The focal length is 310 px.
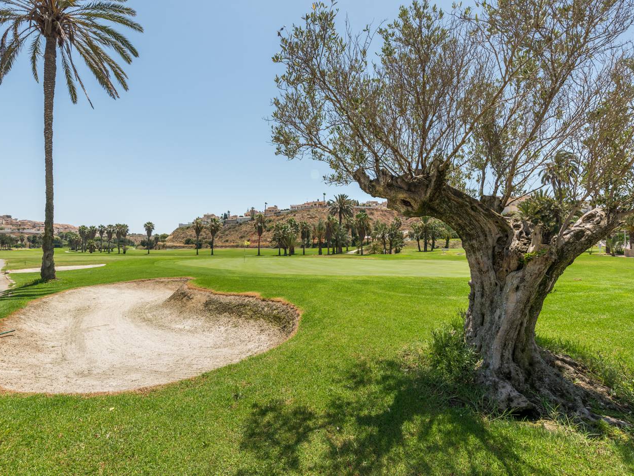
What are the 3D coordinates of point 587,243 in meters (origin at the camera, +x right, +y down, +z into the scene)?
(5.85, 0.12, 6.84)

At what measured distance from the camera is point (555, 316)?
1242cm

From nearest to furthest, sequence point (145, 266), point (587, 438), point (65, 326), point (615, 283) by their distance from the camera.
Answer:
point (587, 438), point (65, 326), point (615, 283), point (145, 266)

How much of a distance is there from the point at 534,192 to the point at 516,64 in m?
3.24

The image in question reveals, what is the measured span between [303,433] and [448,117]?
7.37m

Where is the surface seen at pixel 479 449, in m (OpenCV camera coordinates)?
(2.67, 3.47, 5.17)

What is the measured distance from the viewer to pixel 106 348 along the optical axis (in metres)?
12.6

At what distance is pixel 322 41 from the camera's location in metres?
7.09

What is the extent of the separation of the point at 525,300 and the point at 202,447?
7213 mm

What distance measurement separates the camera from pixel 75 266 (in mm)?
38793

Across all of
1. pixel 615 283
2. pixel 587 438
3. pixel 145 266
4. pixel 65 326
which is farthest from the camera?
pixel 145 266

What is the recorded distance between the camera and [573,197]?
6.98 m

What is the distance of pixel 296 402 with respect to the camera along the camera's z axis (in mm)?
7078

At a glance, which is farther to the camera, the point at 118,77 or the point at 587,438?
the point at 118,77

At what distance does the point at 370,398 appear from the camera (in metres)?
7.01

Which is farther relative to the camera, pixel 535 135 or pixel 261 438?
pixel 535 135

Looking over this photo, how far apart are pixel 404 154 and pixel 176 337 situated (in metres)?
13.0

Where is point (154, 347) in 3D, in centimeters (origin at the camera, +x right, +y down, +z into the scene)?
(-697, 466, 1314)

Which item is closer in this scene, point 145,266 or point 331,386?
point 331,386

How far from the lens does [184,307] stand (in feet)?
60.1

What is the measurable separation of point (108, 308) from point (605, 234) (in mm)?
22375

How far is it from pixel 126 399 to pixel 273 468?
14.6ft

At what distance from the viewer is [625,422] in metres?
6.20
